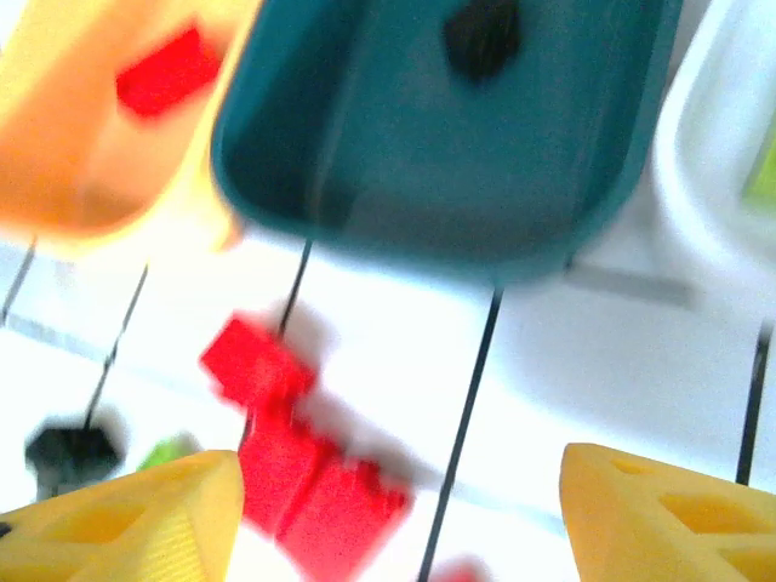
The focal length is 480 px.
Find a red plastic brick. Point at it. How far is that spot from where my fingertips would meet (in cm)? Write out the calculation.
Where the fingertips would meet: at (398, 472), depth ~ 9.3 cm
Red plastic brick: at (182, 66), depth ~ 28.1 cm
Ahead = object depth - fingertip depth = 28.1 - 9.3 = 18.8 cm
Right of the fingertips ~ -12.3 cm
Down from the fingertips ~ -17.1 cm
Total distance = sqrt(ahead**2 + right**2 + down**2) = sqrt(18.8**2 + (-12.3)**2 + (-17.1)**2) = 28.2 cm
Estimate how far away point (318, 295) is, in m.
0.239
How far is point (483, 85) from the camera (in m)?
0.239
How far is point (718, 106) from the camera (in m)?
0.200
